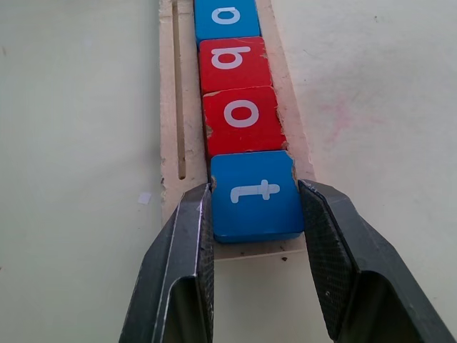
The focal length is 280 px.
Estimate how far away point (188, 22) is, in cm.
15.1
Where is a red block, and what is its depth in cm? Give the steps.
Pixel: (233, 63)
Edge pixels: (200, 67), (267, 59)
Size in pixels = √((267 - 200)² + (67 - 59)²) = 67 px
True size ≈ 3.1 cm
Distance = focal length · true size / size in pixels = 280 · 3.1 / 67 = 13.0 cm
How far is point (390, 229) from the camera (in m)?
0.11
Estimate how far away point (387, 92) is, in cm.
13.9
